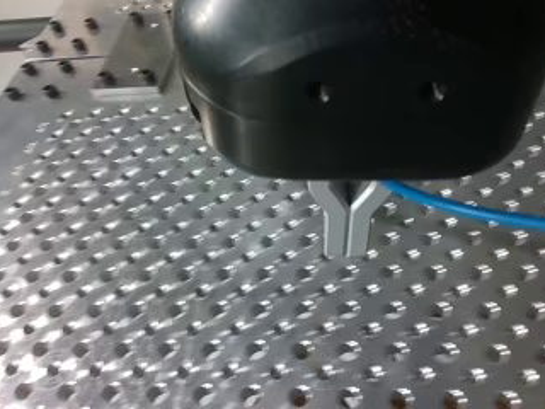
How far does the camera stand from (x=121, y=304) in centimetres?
25.4

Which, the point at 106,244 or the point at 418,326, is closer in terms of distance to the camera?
the point at 418,326

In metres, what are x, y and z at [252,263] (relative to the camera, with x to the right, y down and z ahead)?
(-0.010, 0.029, 0.257)

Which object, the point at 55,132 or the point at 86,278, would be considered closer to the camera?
the point at 86,278

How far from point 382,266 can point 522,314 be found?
0.06m

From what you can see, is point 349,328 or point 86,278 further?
point 86,278

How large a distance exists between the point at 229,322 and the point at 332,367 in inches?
2.06

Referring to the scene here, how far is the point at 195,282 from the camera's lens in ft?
0.84

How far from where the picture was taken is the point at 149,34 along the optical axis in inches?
16.14

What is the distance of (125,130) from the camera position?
0.34 m

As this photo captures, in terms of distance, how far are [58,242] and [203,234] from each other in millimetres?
79

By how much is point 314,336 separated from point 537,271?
4.16 inches

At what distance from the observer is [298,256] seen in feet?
0.84

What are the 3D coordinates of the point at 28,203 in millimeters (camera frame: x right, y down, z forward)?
(-141, 0, 311)

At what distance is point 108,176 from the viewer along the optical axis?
1.036 feet

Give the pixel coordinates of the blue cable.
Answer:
(520, 218)

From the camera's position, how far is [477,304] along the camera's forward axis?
22.2 cm

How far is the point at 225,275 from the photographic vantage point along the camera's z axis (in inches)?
10.09
